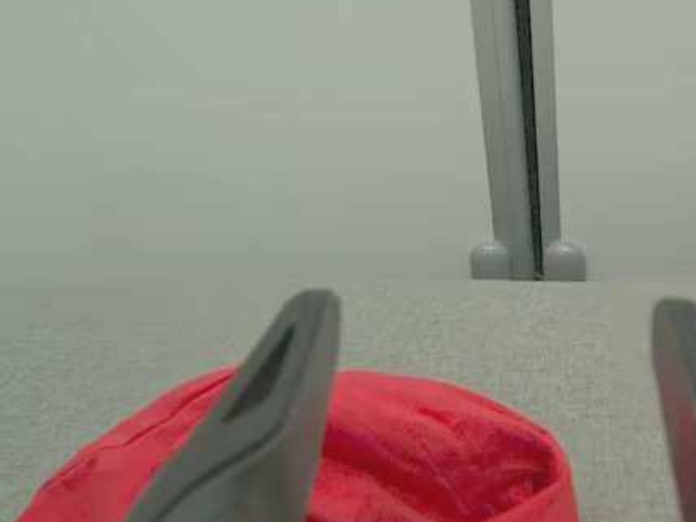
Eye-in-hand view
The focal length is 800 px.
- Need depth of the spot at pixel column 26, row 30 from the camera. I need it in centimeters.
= 79.5
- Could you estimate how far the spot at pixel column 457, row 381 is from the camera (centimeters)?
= 35.5
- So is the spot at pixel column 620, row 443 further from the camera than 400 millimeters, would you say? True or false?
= False.
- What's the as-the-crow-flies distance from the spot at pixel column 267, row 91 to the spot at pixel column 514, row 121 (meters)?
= 0.225
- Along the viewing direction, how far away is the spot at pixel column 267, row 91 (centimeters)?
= 74.0
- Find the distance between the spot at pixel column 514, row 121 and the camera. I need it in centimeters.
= 67.5
